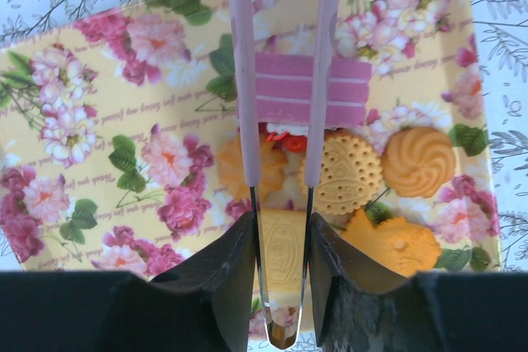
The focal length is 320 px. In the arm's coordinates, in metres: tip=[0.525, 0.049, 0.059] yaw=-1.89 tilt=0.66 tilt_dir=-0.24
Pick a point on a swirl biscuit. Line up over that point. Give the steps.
Swirl biscuit: pixel (417, 157)
Spot straight below the gripper: (287, 193)
Gap right in the image: about 0.072 m
Gap up in the image: about 0.024 m
Image right, in the arm's axes = (cos(yaw), sin(yaw)) = (cos(-1.89), sin(-1.89)) = (-0.314, -0.949)
Image up, in the arm's axes = (-sin(yaw), cos(yaw)) = (0.949, -0.314)
Move = gap right * image right + gap up * image up = 0.072 * (-0.314, -0.949) + 0.024 * (0.949, -0.314) = (0.000, -0.076) m
Goal = tip + move = (0.525, 0.049) + (0.000, -0.076) = (0.525, -0.027) m
Length of the move = sqrt(0.000^2 + (-0.076)^2) = 0.076 m
Lined up to begin with (within 0.02 m)? 0.076 >= 0.02, so no
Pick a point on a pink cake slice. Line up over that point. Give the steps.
Pink cake slice: pixel (284, 71)
Spot straight below the gripper: (287, 193)
Gap right in the image: about 0.000 m
Gap up in the image: about 0.069 m
Image right, in the arm's axes = (cos(yaw), sin(yaw)) = (cos(-1.89), sin(-1.89)) = (-0.314, -0.949)
Image up, in the arm's axes = (-sin(yaw), cos(yaw)) = (0.949, -0.314)
Move = gap right * image right + gap up * image up = 0.000 * (-0.314, -0.949) + 0.069 * (0.949, -0.314) = (0.065, -0.022) m
Goal = tip + move = (0.525, 0.049) + (0.065, -0.022) = (0.590, 0.027) m
Length of the move = sqrt(0.065^2 + (-0.022)^2) = 0.069 m
Lined up to begin with (within 0.02 m)? 0.069 >= 0.02, so no
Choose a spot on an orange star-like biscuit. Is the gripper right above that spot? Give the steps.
Orange star-like biscuit: pixel (398, 243)
Spot straight below the gripper: (287, 193)
Gap right in the image: about 0.066 m
Gap up in the image: about -0.027 m
Image right, in the arm's axes = (cos(yaw), sin(yaw)) = (cos(-1.89), sin(-1.89)) = (-0.314, -0.949)
Image up, in the arm's axes = (-sin(yaw), cos(yaw)) = (0.949, -0.314)
Move = gap right * image right + gap up * image up = 0.066 * (-0.314, -0.949) + (-0.027) * (0.949, -0.314) = (-0.046, -0.054) m
Goal = tip + move = (0.525, 0.049) + (-0.046, -0.054) = (0.479, -0.005) m
Length of the move = sqrt((-0.046)^2 + (-0.054)^2) = 0.071 m
Lined up (within 0.02 m)? 0.071 >= 0.02, so no
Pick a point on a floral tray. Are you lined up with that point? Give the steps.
Floral tray: pixel (103, 99)
Spot straight below the gripper: (287, 193)
Gap right in the image: about -0.109 m
Gap up in the image: about 0.058 m
Image right, in the arm's axes = (cos(yaw), sin(yaw)) = (cos(-1.89), sin(-1.89)) = (-0.314, -0.949)
Image up, in the arm's axes = (-sin(yaw), cos(yaw)) = (0.949, -0.314)
Move = gap right * image right + gap up * image up = -0.109 * (-0.314, -0.949) + 0.058 * (0.949, -0.314) = (0.089, 0.085) m
Goal = tip + move = (0.525, 0.049) + (0.089, 0.085) = (0.614, 0.134) m
Length of the move = sqrt(0.089^2 + 0.085^2) = 0.123 m
Lined up (within 0.02 m)? 0.123 >= 0.02, so no
